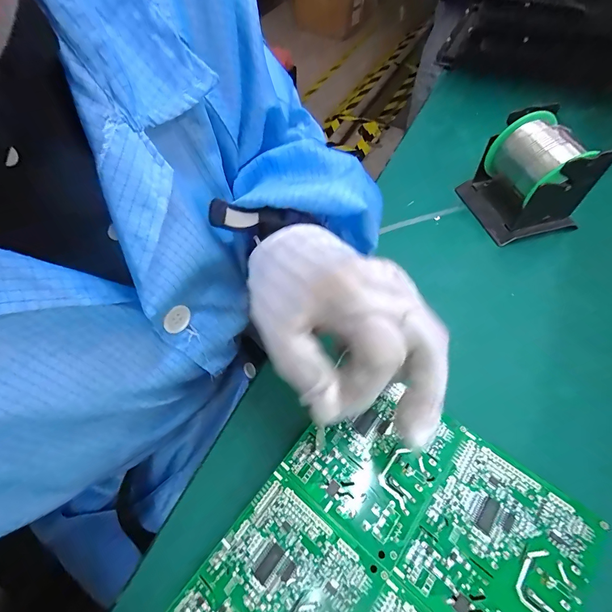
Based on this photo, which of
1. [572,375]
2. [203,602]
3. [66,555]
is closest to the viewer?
[203,602]

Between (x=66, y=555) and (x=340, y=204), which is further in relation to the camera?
(x=66, y=555)

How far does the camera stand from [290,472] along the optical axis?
8.20 inches

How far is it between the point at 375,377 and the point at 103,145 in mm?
163

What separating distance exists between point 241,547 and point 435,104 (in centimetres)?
55.5

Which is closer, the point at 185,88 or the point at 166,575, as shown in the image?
the point at 185,88

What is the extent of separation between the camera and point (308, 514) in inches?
7.70

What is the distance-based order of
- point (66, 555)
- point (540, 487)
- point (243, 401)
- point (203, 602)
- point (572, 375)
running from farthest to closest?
point (66, 555) > point (572, 375) > point (243, 401) > point (540, 487) > point (203, 602)

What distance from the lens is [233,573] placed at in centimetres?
18.3

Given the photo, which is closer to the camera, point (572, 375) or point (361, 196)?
point (361, 196)

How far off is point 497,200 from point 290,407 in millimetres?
294

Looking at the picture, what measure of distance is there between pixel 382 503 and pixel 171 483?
0.24 metres

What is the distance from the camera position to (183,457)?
1.126ft

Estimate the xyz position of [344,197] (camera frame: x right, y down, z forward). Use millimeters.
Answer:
(26, -73, 218)

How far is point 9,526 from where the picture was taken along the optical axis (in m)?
0.18

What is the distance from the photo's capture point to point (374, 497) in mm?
199

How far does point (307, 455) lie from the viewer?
0.21 m

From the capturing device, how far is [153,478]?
327 mm

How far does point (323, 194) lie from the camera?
0.22m

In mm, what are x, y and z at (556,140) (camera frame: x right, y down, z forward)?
(221, -146, 286)

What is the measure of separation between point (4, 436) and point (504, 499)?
27.5cm

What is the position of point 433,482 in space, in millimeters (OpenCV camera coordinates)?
(78, 109, 202)

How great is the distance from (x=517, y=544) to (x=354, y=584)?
0.09 meters
